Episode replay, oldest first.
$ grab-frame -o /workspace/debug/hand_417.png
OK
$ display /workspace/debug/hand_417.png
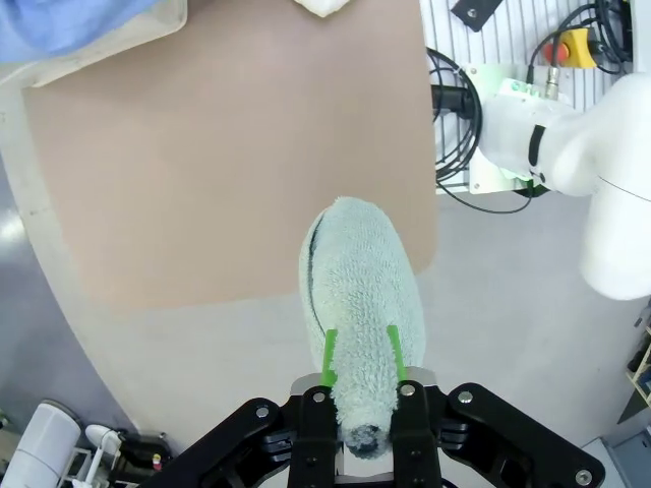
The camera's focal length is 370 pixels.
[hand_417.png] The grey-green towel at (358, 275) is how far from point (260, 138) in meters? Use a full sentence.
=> The straight-line distance between point (260, 138) and the grey-green towel at (358, 275) is 0.351 metres.
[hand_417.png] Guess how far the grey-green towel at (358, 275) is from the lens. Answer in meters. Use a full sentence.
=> Looking through the camera, the grey-green towel at (358, 275) is about 0.165 metres away.
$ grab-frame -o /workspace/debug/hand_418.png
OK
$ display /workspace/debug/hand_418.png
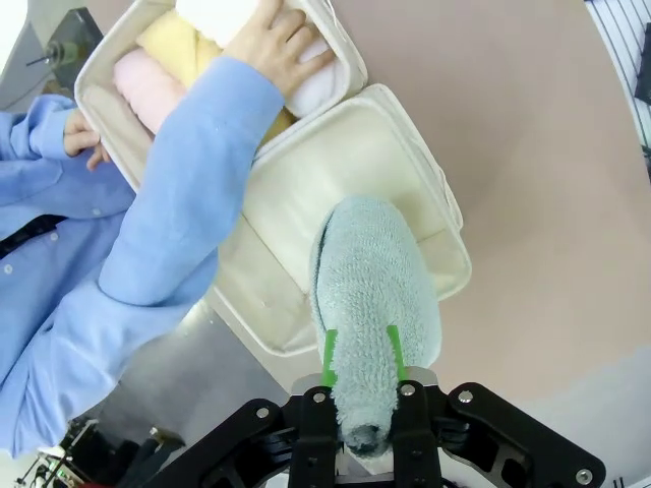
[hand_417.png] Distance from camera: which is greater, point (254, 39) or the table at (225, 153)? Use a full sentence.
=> Comparing point (254, 39) with the table at (225, 153), the object at greater depth is the table at (225, 153).
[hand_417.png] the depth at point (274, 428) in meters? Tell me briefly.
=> The camera is separated from point (274, 428) by 0.099 metres.
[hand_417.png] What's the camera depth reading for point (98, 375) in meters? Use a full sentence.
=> From where the picture was taken, point (98, 375) is about 1.897 metres away.
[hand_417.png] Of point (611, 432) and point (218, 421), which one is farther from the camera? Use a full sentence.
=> Between point (218, 421) and point (611, 432), the one lying at greater depth is point (611, 432).
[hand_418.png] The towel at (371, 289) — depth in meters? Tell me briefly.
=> The towel at (371, 289) is at a depth of 0.159 metres.
